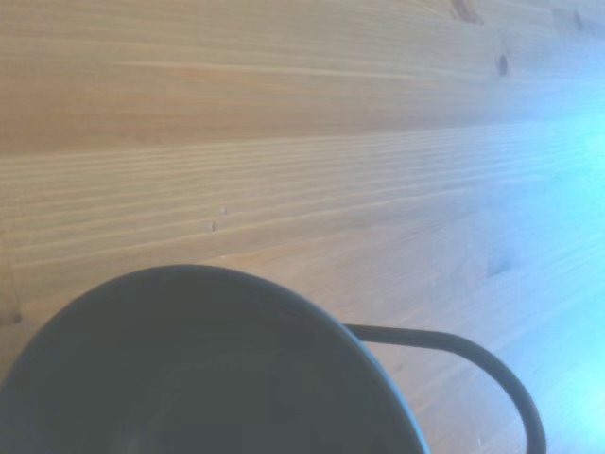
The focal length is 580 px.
Give the depth of pixel x=221, y=199 relative to the camera. Use meters. A rough figure will do. 0.26
Give the depth of pixel x=430, y=399 relative to the camera. Use meters. A rough figure will do. 0.33
Give the depth of pixel x=424, y=72 relative to the camera. Use meters. A rough figure will do. 0.39
Give the depth of pixel x=380, y=292 relative to the camera. Use meters. A rough figure will do. 0.32
Give the depth of pixel x=194, y=194 relative to the camera. Use meters. A rough figure will do. 0.25
Give the depth of pixel x=480, y=171 relative to the camera. Use meters. A rough figure will do. 0.41
How far does pixel x=423, y=272 lie from the point of view of this shot (meters)? A rough figure will do. 0.35
How far do you reckon pixel x=424, y=72 is from pixel x=194, y=194 (meters)? A rough figure will do. 0.21
